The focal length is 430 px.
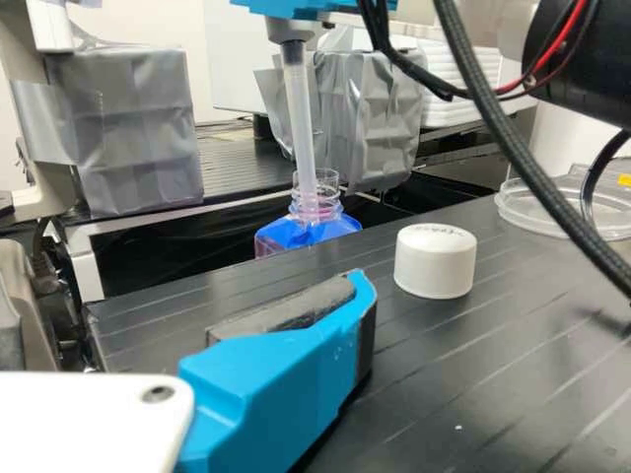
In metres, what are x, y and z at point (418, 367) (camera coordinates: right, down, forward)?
(0.039, 0.050, 0.164)

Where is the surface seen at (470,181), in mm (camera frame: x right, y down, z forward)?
(257, -92, 718)

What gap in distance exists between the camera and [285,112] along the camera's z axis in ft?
1.688

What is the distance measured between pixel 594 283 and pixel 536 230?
74 millimetres

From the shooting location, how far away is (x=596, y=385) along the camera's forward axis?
0.153 m

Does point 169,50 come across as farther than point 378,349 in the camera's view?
Yes

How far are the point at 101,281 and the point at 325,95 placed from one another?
0.844ft

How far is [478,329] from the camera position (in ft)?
0.616

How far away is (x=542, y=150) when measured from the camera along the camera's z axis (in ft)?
2.285

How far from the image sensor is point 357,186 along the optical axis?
0.413 metres

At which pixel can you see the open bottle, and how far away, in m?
(307, 232), 0.295 m

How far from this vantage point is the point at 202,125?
82.5 centimetres

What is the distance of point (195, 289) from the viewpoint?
0.735 feet

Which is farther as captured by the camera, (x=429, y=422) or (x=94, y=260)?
(x=94, y=260)

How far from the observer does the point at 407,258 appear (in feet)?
0.707

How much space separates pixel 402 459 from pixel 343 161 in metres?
0.316

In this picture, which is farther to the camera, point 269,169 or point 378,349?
point 269,169

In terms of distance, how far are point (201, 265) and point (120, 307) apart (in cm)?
43.9
